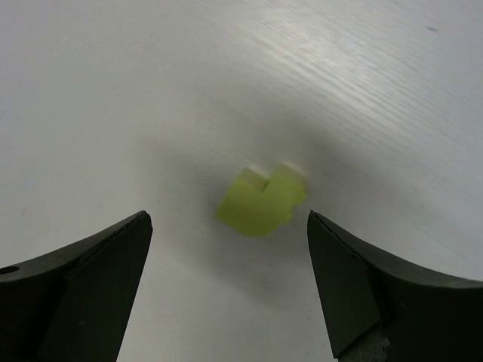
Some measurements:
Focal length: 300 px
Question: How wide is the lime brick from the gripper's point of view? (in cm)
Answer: ~4.2 centimetres.

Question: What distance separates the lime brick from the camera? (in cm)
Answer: ~18.1 centimetres.

